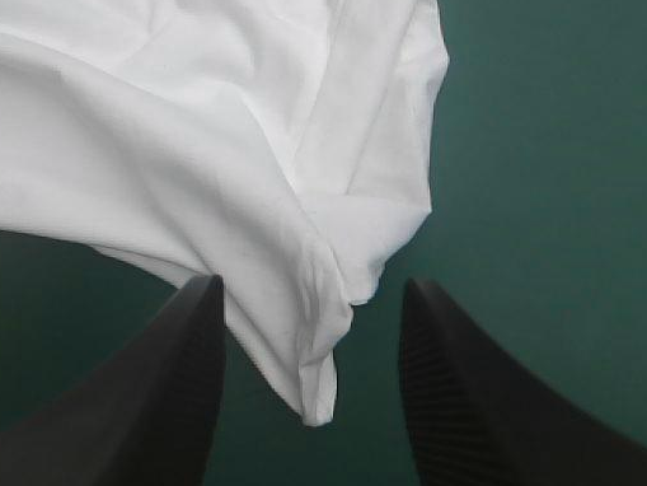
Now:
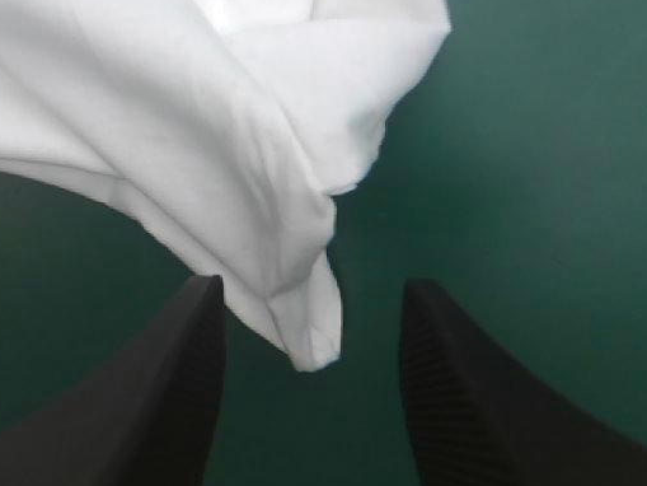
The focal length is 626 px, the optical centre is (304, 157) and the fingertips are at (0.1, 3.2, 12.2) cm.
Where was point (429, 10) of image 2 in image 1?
[419, 197]
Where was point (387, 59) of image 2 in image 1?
[392, 225]
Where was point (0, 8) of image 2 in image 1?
[167, 161]
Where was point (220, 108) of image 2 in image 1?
[294, 243]
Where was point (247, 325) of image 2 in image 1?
[274, 390]
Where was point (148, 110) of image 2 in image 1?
[244, 236]
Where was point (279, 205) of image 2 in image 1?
[319, 307]
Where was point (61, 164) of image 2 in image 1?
[170, 261]
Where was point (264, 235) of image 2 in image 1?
[302, 326]
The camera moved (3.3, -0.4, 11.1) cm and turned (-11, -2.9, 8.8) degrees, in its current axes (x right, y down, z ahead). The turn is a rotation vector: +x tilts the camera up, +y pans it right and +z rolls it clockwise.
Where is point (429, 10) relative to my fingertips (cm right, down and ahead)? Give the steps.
Match in image 1: (419, 197)
Lens distortion: small
With the camera's turn undone = (419, 197) rotated by (11, 2.9, -8.8) degrees = (449, 56)
Parallax in y = 56 - 10 = 46 px
Pixels from centre = 56 - 157 = -101 px
Depth = (focal length * move down - pixels from centre * move ahead) / parallax = (626 * (-0.4) - (-101) * 11.1) / 46 = (-250.4 - (-1121.1)) / 46 = 870.7 / 46 = 18.9 cm
Right of the camera = (x - centre x) * depth / focal length = (429 - 304) * 18.9 / 626 = 3.8 cm
Down from the camera = (y - centre y) * depth / focal length = (10 - 157) * 18.9 / 626 = -4.4 cm
From the fingertips = (right, down, depth) - fingertips = (3.8, -4.4, 18.9) - (0.1, 3.2, 12.2) = (3.7, -7.6, 6.7) cm
Between the fingers? no
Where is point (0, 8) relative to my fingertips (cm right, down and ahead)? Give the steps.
Match in image 1: (167, 161)
Lens distortion: small
With the camera's turn undone = (167, 161) rotated by (11, 2.9, -8.8) degrees = (191, 59)
Parallax in x = 191 - 0 = 191 px
Pixels from centre = 191 - 304 = -113 px
Depth = (focal length * move right - pixels from centre * move ahead) / parallax = (626 * 3.3 - (-113) * 11.1) / 191 = (2065.8 - (-1254.3)) / 191 = 3320.1 / 191 = 17.4 cm
Right of the camera ~ -8.3 cm
Down from the camera ~ -4.1 cm
From the fingertips = (right, down, depth) - fingertips = (-8.3, -4.1, 17.4) - (0.1, 3.2, 12.2) = (-8.4, -7.3, 5.2) cm
Between the fingers? no
